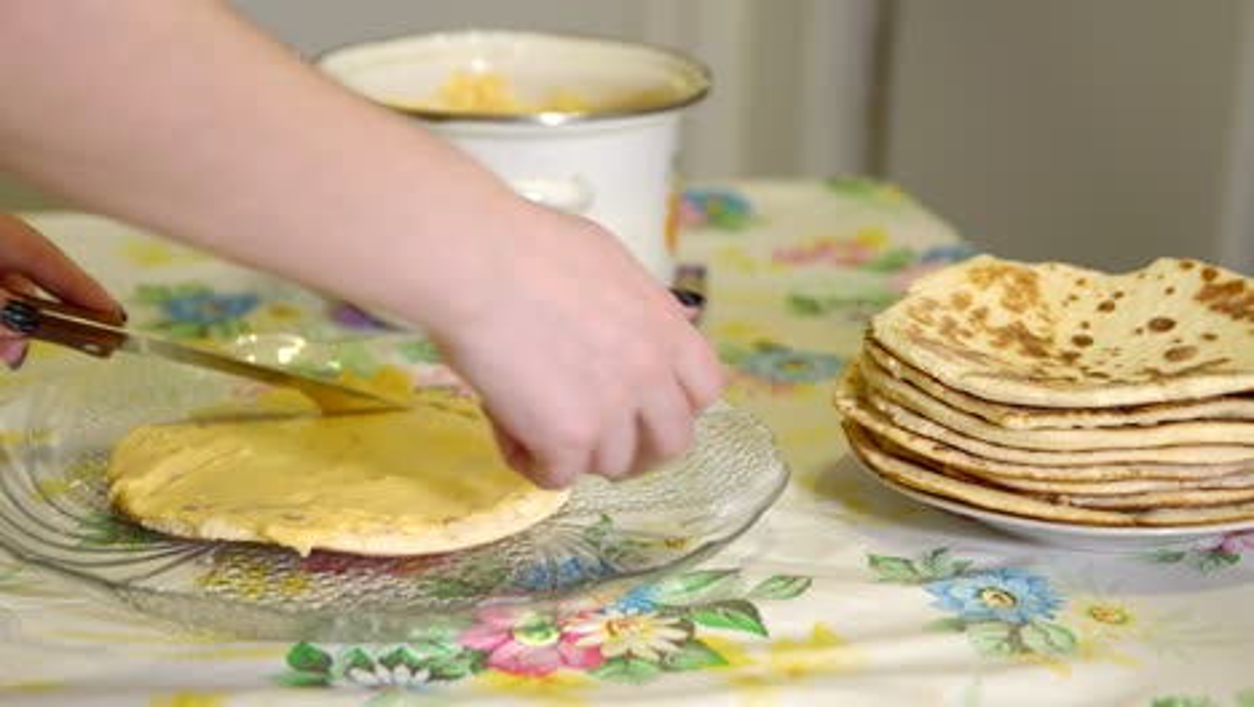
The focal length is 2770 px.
longest dimension the flat pancake at (328, 480)
I need it in m. Format: JSON
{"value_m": 0.20}
Report the point-to-point distance between the white enamel pot at (545, 129) and the flat pancake at (328, 480). I need it in m. Format: JSON
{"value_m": 0.30}
distance from camera to the flat pancake at (328, 480), in m? Format: JSON
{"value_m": 1.22}
From this vantage point, how far off is the white enamel pot, in m? Format: JSON
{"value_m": 1.44}
